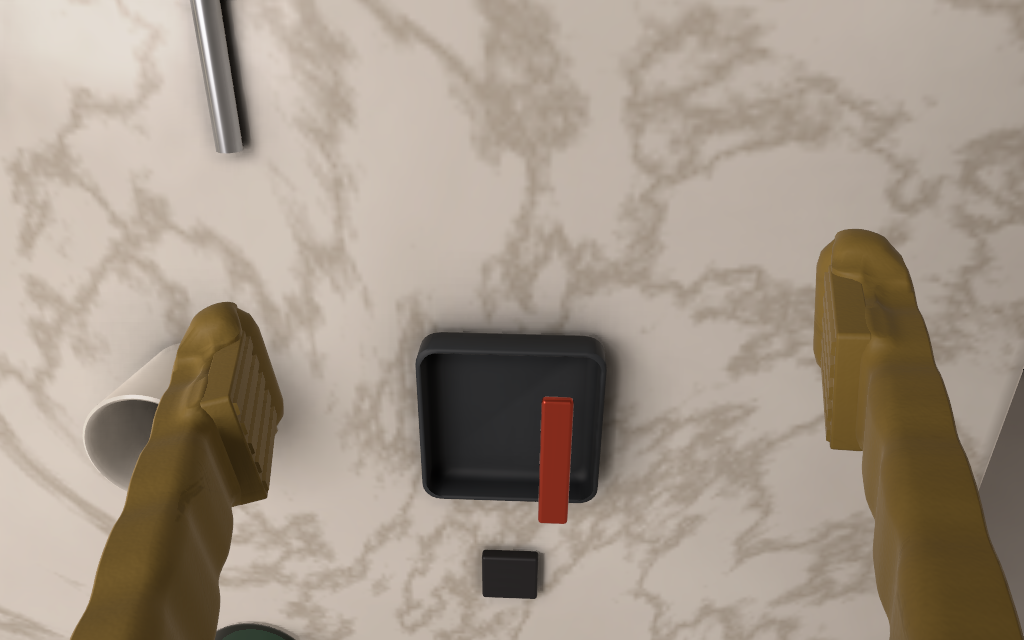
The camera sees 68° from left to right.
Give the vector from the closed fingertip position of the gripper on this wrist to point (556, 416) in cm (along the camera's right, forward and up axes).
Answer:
(1.6, 17.6, -4.3)

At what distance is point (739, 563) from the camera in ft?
1.496

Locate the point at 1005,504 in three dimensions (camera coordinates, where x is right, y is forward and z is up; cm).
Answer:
(70.2, 107.4, -26.2)

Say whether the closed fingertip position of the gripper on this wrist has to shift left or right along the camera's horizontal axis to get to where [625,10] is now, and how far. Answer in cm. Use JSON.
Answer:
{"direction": "right", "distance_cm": 4.3}

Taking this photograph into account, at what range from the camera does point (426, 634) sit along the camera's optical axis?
0.495m

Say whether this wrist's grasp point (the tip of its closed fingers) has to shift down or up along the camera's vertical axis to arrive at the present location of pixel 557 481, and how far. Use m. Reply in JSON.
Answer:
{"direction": "down", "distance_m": 0.077}

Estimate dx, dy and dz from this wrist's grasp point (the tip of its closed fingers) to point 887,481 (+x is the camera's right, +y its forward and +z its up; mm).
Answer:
(46, -74, -20)

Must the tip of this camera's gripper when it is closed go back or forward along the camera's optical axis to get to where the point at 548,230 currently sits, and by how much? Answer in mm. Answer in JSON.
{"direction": "forward", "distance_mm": 187}

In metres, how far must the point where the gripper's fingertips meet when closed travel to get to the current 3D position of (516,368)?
0.219

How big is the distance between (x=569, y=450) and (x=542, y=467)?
1.6cm

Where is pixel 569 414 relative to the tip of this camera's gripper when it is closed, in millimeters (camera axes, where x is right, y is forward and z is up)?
(22, 175, -42)

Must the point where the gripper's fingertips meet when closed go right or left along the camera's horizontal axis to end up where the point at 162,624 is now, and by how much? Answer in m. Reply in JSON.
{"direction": "left", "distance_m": 0.051}

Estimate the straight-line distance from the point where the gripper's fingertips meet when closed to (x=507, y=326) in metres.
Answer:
0.212

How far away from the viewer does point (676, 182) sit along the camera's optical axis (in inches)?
13.78

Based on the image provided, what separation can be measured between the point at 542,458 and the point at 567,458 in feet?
0.039

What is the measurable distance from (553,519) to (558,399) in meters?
0.071

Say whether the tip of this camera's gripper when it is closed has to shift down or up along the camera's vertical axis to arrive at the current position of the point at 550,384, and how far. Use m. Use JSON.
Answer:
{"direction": "down", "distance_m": 0.032}

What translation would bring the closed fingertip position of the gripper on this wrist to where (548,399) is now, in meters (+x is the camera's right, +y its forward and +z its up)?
(0.012, 0.173, -0.035)

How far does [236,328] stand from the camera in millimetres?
166

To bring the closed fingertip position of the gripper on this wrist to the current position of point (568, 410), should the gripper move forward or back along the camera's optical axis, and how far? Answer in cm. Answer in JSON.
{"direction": "forward", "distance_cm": 17.4}
